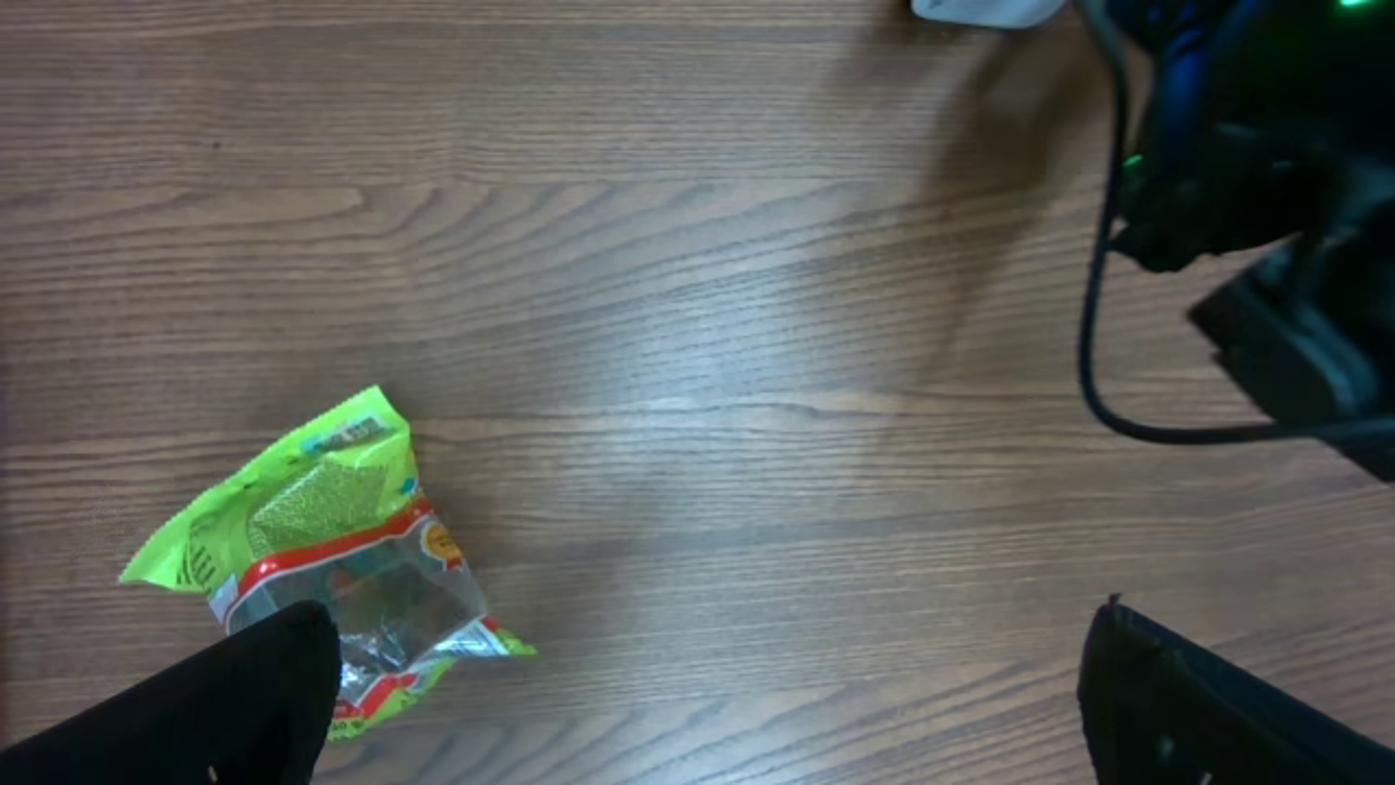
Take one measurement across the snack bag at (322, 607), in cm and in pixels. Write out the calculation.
True size ≈ 12.6 cm
Opposite edges: (245, 467), (384, 719)
Size in pixels = sqrt((384 - 245)^2 + (719 - 467)^2) = 288 px
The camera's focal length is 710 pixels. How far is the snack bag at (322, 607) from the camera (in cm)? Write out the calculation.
Depth = focal length * true size / size in pixels = 710 * 12.6 / 288 = 31.1 cm
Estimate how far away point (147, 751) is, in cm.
6.2
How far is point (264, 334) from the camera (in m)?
0.36
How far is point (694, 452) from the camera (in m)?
0.39
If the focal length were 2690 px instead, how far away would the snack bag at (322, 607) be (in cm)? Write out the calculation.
Depth = focal length * true size / size in pixels = 2690 * 12.6 / 288 = 117.7 cm
